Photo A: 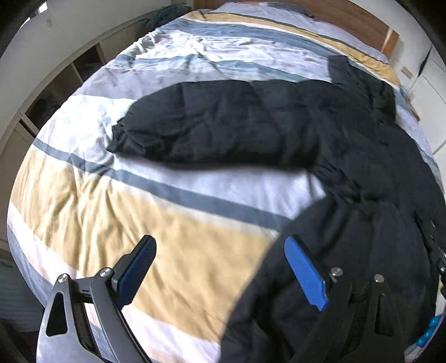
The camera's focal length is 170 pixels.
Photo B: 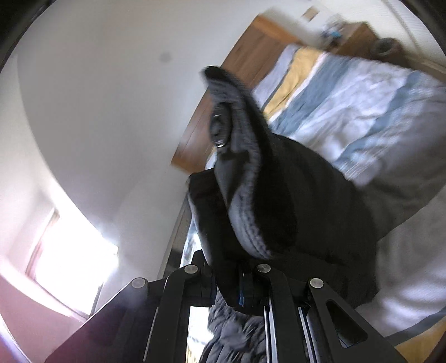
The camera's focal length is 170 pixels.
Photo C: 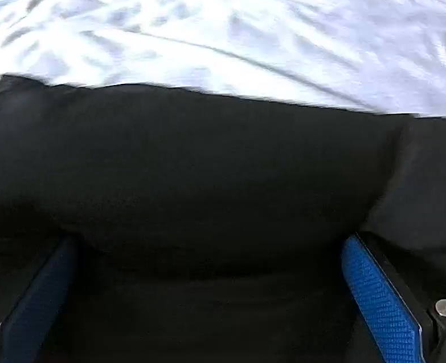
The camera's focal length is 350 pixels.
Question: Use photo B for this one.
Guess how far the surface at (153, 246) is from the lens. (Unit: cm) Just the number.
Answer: 176.4

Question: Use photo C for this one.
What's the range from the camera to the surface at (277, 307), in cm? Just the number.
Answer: 11.1

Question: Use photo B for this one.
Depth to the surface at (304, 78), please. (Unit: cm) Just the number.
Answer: 79.6

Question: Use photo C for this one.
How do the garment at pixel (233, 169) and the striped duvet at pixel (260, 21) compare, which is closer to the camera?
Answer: garment

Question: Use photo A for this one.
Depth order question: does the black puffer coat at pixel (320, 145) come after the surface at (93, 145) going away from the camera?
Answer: no

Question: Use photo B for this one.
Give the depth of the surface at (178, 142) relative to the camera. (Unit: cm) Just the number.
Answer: 176.4

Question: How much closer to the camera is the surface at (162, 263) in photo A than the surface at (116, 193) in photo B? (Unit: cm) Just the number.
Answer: 148.1

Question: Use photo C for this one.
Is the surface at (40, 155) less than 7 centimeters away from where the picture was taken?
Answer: no

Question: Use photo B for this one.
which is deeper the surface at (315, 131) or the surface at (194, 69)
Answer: surface at (194, 69)

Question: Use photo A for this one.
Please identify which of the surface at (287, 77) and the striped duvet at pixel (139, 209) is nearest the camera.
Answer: striped duvet at pixel (139, 209)

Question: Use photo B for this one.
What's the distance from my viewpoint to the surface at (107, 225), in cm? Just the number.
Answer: 152.5

